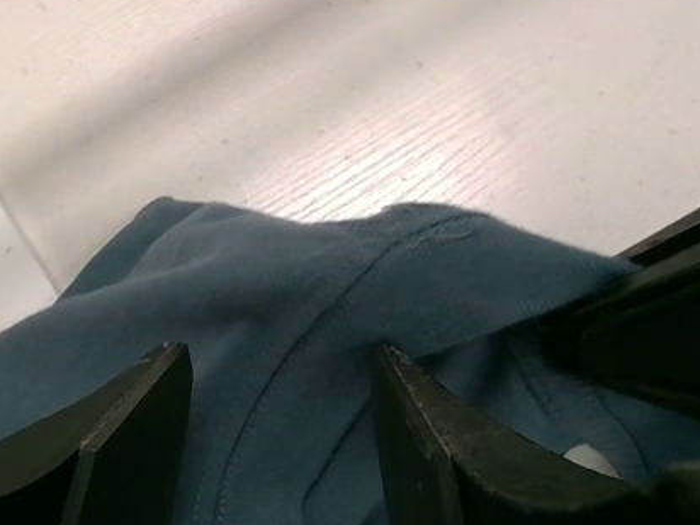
Please tell me the depth of point (x=507, y=14) as seen from the camera. Report lengths in cm. Tell me briefly.

Somewhere near 33.6 centimeters.

Point (x=289, y=75) or point (x=483, y=259): which one is nearer the camera? Tell me briefly.

Point (x=483, y=259), I think.

What's the distance to point (x=546, y=434) from the camera position? Report lengths in cm. Tell me briefly.

About 14.8 centimeters.

Check whether the distance from the camera to point (x=62, y=204) is below 70 centimeters.

yes

Depth estimate for point (x=423, y=376), please. Report lengths in cm. Tell me briefly.

Somewhere near 12.0 centimeters.

Give me the depth of point (x=14, y=491). Report lengths in cm. Answer in a sentence.

I'd say 6.5 centimeters.

Please estimate how far point (x=14, y=491) lies from point (x=507, y=14). Report lengths in cm. Answer in a sentence.

It's about 32.7 centimeters.

distance from point (x=483, y=259) to point (x=423, y=376)? Report lengths in cm. Tell me briefly.

About 2.6 centimeters.

